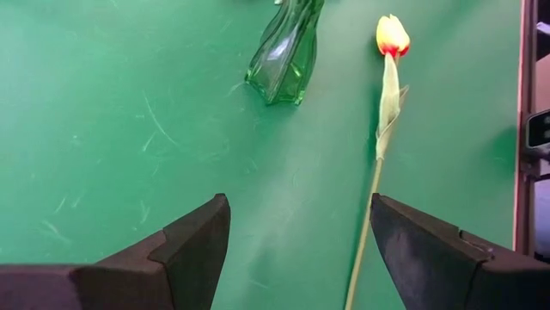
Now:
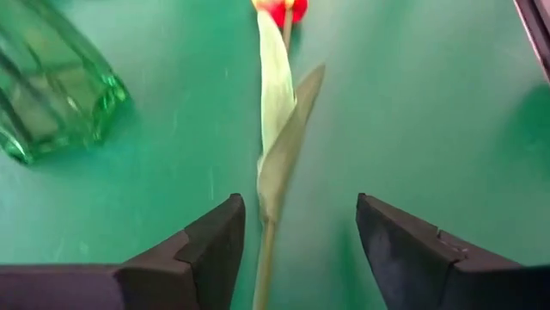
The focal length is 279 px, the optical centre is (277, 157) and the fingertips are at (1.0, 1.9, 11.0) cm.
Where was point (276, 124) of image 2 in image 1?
[388, 118]
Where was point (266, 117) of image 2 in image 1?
[383, 113]
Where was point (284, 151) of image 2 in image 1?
[389, 132]
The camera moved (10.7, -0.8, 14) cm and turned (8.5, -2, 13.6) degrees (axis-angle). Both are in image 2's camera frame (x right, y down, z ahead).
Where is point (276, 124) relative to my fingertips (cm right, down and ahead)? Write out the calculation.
In image 1: (388, 118)
Lens distortion: small
With the camera's turn undone = (388, 118) rotated by (-8.5, 2, -13.6) degrees = (390, 133)
Parallax in x = 390 − 276 = 114 px
Pixels from centre = 390 − 277 = 113 px
Depth = (focal length × move right − pixels from centre × move ahead) / parallax = (279 × 10.7 − 113 × 14) / 114 = (2985.3 − 1582) / 114 = 1403.3 / 114 = 12.3 cm
Right of the camera = (x − centre x) × depth / focal length = (276 − 277) × 12.3 / 279 = 0.0 cm
Down from the camera = (y − centre y) × depth / focal length = (124 − 157) × 12.3 / 279 = -1.5 cm
Offset = (right, down, depth) − fingertips = (0.0, -1.5, 12.3) − (1.0, 1.9, 11.0) = (-1.0, -3.4, 1.3) cm
Between the fingers? no
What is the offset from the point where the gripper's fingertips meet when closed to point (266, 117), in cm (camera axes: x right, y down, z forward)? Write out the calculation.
In image 1: (383, 113)
Lens distortion: small
With the camera's turn undone = (383, 113) rotated by (-8.5, 2, -13.6) degrees = (384, 129)
Parallax in x = 384 − 266 = 118 px
Pixels from centre = 384 − 277 = 107 px
Depth = (focal length × move right − pixels from centre × move ahead) / parallax = (279 × 10.7 − 107 × 14) / 118 = (2985.3 − 1498) / 118 = 1487.3 / 118 = 12.6 cm
Right of the camera = (x − centre x) × depth / focal length = (266 − 277) × 12.6 / 279 = -0.5 cm
Down from the camera = (y − centre y) × depth / focal length = (117 − 157) × 12.6 / 279 = -1.8 cm
Offset = (right, down, depth) − fingertips = (-0.5, -1.8, 12.6) − (1.0, 1.9, 11.0) = (-1.5, -3.7, 1.6) cm
Between the fingers? no
